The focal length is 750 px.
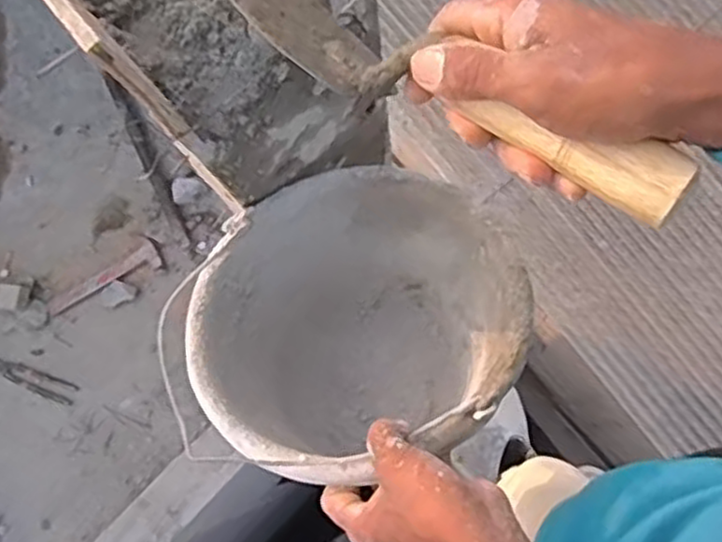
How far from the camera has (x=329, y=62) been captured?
0.36m

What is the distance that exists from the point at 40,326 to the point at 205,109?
1.35 meters

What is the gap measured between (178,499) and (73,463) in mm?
256

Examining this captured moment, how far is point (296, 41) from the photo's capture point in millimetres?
360

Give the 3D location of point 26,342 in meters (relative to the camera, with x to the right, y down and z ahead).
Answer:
(-0.724, 0.155, 1.637)

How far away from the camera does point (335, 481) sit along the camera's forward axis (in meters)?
0.48

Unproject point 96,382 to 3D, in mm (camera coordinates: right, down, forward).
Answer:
(-565, 239, 1614)

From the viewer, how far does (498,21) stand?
31.4cm

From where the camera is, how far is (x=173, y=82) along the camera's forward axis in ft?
1.46

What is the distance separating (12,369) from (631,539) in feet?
4.85

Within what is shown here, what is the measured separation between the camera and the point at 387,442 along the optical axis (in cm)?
44.7

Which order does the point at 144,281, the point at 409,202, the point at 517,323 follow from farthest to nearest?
1. the point at 144,281
2. the point at 409,202
3. the point at 517,323

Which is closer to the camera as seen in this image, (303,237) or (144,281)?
(303,237)

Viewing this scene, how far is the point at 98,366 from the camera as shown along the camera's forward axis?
1622 mm

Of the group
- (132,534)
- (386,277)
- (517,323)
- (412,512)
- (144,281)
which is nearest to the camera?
(412,512)

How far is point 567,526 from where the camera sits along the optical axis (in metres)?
0.53

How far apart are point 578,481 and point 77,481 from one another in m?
1.17

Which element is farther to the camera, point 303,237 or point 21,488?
point 21,488

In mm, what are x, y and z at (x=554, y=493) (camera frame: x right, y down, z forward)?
(193, 222, 740)

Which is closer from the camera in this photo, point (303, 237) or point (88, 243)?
point (303, 237)

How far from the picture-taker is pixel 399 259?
668 millimetres

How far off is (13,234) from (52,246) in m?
0.10

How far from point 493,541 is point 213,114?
294mm
